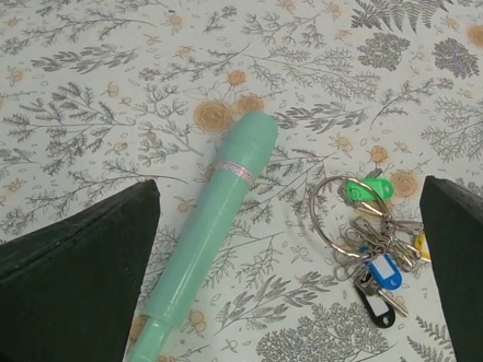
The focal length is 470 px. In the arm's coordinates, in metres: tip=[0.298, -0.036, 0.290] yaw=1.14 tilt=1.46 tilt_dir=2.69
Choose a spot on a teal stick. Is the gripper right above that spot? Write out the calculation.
Teal stick: pixel (245, 151)
Where the gripper would land: (248, 339)
Error right in the picture ≈ -0.012 m
Error up in the picture ≈ 0.150 m
Picture right, in the arm's axes = (cos(yaw), sin(yaw)) = (cos(1.14), sin(1.14)) = (0.418, 0.909)
Picture up, in the arm's axes = (-sin(yaw), cos(yaw)) = (-0.909, 0.418)
Move = error right × picture right + error up × picture up = -0.012 × (0.418, 0.909) + 0.150 × (-0.909, 0.418) = (-0.141, 0.052) m
Goal = tip + move = (0.298, -0.036) + (-0.141, 0.052) = (0.157, 0.016) m
Distance to move = √((-0.141)² + 0.052²) = 0.150 m
Lined up (within 0.02 m)? 0.150 ≥ 0.02, so no
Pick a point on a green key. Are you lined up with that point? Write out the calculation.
Green key: pixel (380, 185)
Where the gripper would land: (248, 339)
Error right in the picture ≈ 0.122 m
Error up in the picture ≈ 0.143 m
Picture right, in the arm's axes = (cos(yaw), sin(yaw)) = (cos(1.14), sin(1.14)) = (0.418, 0.909)
Picture up, in the arm's axes = (-sin(yaw), cos(yaw)) = (-0.909, 0.418)
Move = error right × picture right + error up × picture up = 0.122 × (0.418, 0.909) + 0.143 × (-0.909, 0.418) = (-0.079, 0.171) m
Goal = tip + move = (0.298, -0.036) + (-0.079, 0.171) = (0.219, 0.135) m
Distance to move = √((-0.079)² + 0.171²) = 0.188 m
Lined up (within 0.02 m)? 0.188 ≥ 0.02, so no
